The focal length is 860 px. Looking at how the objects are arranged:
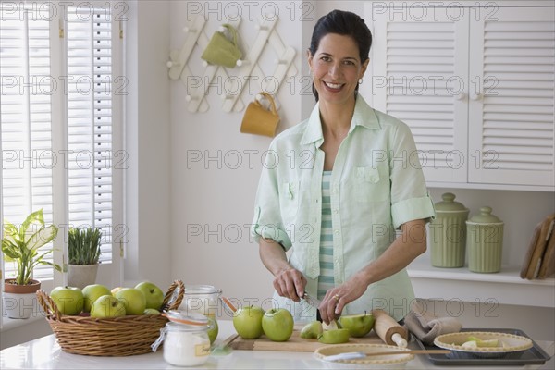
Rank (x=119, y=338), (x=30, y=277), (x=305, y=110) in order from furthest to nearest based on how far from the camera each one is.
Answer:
(x=305, y=110) → (x=30, y=277) → (x=119, y=338)

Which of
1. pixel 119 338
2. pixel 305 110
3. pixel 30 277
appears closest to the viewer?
pixel 119 338

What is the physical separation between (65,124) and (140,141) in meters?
0.51

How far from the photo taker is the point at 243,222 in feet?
14.0

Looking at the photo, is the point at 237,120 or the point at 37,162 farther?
the point at 237,120

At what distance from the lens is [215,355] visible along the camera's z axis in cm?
211

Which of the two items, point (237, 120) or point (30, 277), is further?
point (237, 120)

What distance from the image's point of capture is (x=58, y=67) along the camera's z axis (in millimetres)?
3531

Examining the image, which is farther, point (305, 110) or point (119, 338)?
point (305, 110)

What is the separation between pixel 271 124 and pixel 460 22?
979 mm

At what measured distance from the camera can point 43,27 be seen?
349 cm

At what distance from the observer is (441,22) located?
373 centimetres

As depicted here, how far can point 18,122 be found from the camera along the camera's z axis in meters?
3.42

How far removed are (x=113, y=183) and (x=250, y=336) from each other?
6.24ft

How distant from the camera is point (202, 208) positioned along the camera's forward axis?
4.30 metres

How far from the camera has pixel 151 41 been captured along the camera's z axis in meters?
4.09

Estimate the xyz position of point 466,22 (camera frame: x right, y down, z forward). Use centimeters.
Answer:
(81, -69, 369)

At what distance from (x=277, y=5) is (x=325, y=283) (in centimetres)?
186

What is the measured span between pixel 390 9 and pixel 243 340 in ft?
6.83

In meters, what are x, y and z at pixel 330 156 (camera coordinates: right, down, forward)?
(0.16, -0.08, 2.60)

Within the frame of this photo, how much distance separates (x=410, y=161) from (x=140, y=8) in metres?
1.94

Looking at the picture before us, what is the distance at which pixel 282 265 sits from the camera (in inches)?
100

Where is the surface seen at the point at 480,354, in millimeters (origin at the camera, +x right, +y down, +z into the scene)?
(485, 406, 2064)
